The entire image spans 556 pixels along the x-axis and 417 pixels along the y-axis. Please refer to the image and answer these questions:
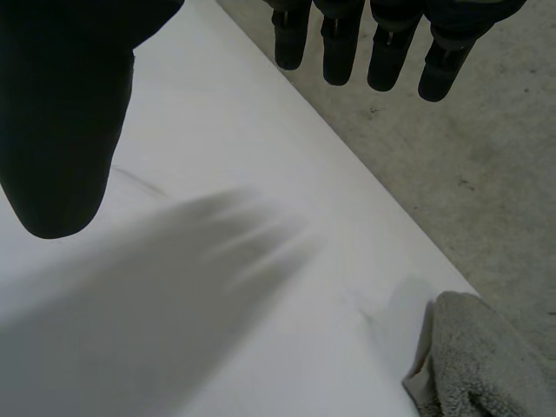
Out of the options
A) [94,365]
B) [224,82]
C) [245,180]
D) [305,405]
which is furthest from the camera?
[224,82]

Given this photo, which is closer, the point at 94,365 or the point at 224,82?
the point at 94,365

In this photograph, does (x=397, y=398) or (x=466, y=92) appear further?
(x=466, y=92)

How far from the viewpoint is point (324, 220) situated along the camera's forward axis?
36.6 centimetres

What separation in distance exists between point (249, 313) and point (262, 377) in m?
0.038

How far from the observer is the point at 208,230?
0.236 metres

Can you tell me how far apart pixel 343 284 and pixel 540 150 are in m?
0.443

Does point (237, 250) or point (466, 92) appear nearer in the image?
point (237, 250)

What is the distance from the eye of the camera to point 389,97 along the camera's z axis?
2.015 feet

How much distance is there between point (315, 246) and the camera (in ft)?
1.048

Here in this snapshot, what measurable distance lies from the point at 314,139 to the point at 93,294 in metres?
0.431

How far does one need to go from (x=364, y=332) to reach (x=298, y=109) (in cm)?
42.0

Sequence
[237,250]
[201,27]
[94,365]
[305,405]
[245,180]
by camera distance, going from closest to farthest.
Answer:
[94,365] → [305,405] → [237,250] → [245,180] → [201,27]

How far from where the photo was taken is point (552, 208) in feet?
1.750

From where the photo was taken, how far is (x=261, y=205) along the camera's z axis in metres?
0.303

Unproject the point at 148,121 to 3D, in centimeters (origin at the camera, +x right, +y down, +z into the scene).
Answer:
(-10.1, -6.7, 27.2)

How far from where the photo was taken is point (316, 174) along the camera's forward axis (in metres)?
0.443

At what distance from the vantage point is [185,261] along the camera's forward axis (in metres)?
0.205

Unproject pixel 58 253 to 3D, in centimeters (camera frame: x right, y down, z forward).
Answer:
(-10.1, 2.2, 15.8)

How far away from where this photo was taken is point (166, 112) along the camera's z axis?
0.977 feet

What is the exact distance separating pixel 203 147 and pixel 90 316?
0.598 ft

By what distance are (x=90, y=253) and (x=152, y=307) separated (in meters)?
0.041

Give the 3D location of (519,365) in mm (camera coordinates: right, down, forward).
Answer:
(199, 129, 275)
